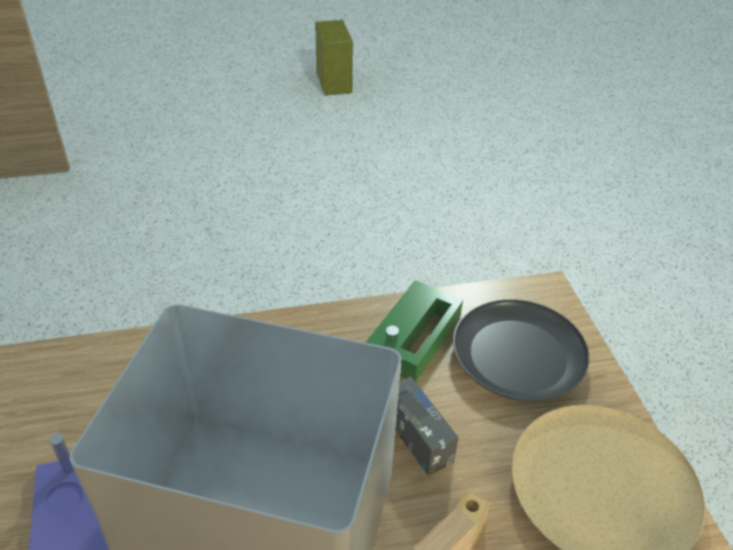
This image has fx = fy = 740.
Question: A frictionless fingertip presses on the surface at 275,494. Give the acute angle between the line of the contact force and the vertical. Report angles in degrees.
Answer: around 0 deg

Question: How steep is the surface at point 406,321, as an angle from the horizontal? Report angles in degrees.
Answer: around 0 deg

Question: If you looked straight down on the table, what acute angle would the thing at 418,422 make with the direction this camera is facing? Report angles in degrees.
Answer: around 31 deg

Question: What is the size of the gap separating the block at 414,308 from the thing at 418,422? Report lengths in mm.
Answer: around 41 mm

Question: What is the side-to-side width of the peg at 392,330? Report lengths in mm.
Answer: around 19 mm

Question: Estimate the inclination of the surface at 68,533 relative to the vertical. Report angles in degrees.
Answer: around 90 deg

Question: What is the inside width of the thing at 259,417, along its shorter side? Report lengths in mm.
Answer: around 242 mm

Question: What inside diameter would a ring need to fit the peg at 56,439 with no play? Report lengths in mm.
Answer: around 17 mm

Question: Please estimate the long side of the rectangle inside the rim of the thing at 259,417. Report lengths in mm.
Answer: around 301 mm

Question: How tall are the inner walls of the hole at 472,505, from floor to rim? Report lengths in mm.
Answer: around 23 mm

